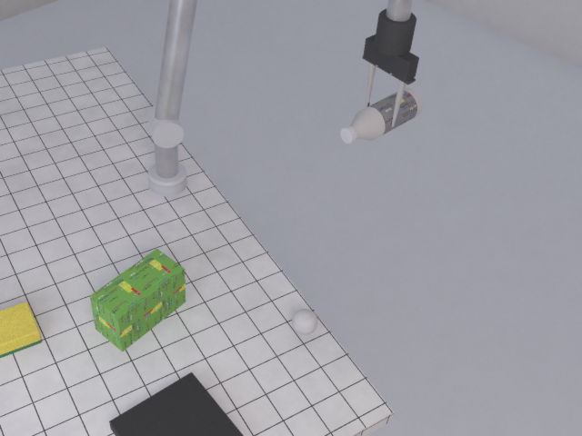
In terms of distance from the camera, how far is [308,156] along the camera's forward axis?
109.96 inches

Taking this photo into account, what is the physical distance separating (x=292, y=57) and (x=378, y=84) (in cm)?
43.7

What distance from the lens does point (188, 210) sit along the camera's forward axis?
4.094 feet

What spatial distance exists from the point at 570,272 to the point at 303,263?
0.948m

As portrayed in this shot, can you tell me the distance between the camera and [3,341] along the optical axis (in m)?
0.983

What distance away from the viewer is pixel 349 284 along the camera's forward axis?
2.322 metres

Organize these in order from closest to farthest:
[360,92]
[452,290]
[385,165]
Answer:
[452,290], [385,165], [360,92]

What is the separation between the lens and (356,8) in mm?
3745

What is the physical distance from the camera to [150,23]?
135.40 inches

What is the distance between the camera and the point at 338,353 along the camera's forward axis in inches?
41.45

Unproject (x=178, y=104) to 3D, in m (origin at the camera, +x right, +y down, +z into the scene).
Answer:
(-0.186, -0.188, 1.155)

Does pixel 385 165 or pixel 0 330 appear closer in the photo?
pixel 0 330

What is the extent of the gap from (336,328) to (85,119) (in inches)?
43.34

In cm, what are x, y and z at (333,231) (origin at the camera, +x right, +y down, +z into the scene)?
(15.2, 4.7, 249.9)

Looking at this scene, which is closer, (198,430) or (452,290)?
(198,430)

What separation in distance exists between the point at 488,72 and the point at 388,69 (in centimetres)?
233.7

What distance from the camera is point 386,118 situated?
1302 mm

